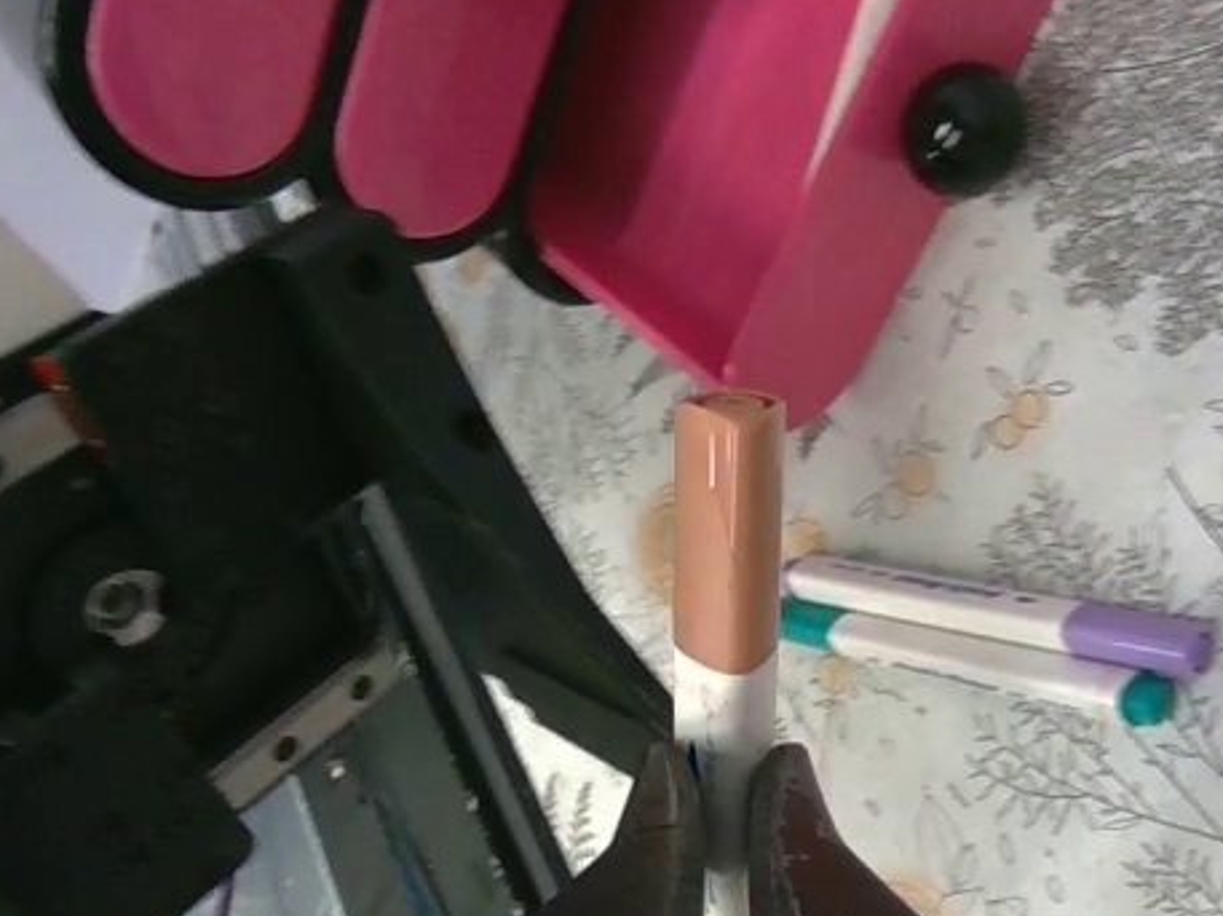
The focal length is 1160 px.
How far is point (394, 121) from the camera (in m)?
0.305
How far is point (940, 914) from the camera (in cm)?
30.2
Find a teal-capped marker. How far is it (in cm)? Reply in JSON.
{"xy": [1101, 689], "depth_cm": 25.8}
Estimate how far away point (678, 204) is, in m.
0.362
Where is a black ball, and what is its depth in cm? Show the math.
Pixel: (959, 121)
Opposite edges: (937, 73), (992, 184)
Span in pixels = √((992 − 937)² + (184 − 73)²) = 124 px
Actual span ≈ 2.8 cm
Distance from the camera = focal length × actual span ÷ span in pixels = 1160 × 2.8 ÷ 124 = 26.2 cm
